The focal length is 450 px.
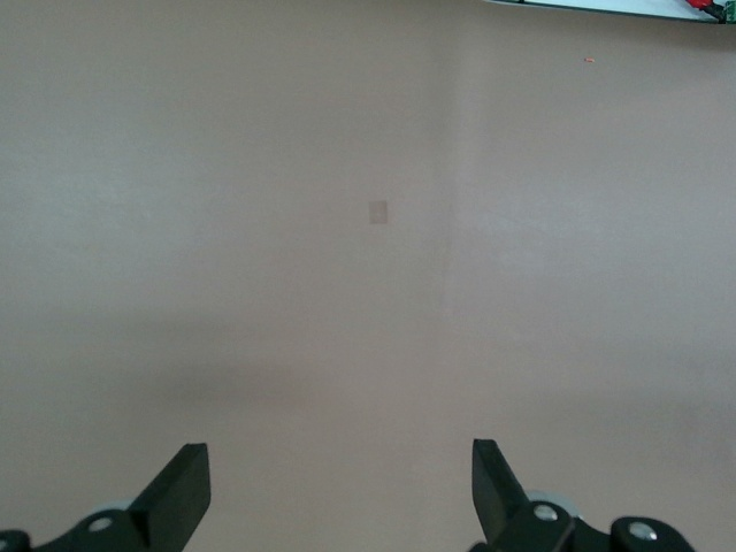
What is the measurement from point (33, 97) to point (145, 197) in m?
0.186

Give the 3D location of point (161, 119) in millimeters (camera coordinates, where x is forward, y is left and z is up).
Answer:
(566, 268, 207)

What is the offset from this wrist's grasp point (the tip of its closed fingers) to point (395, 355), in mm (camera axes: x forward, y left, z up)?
(425, -41, -37)

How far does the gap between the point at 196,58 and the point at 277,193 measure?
200 mm

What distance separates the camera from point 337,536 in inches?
23.64

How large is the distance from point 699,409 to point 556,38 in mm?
534

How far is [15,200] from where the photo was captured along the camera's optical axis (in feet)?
1.860

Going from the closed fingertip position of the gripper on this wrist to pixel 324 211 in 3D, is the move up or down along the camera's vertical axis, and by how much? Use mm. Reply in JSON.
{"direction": "up", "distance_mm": 153}

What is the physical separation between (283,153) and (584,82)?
0.402 metres

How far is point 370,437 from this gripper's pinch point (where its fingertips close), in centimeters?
45.5

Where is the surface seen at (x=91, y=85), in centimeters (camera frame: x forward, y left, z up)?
(56.1, 35.6, 24.8)

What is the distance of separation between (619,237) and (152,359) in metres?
0.637

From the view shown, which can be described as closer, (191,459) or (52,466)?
(191,459)

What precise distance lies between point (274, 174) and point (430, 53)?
25.4cm

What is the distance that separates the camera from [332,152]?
0.573m

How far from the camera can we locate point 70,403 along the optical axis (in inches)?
22.91

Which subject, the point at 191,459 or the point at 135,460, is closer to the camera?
the point at 191,459

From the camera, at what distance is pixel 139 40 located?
22.02 inches

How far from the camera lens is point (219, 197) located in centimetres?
57.3

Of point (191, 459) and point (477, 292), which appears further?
point (477, 292)

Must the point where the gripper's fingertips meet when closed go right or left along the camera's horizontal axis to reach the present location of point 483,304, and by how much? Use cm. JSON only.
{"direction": "right", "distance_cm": 15.8}

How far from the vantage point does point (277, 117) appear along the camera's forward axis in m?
0.569

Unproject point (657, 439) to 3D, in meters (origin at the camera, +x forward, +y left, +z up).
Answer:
(0.603, -0.390, -0.217)

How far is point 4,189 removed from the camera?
56.6 centimetres

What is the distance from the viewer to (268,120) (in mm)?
569
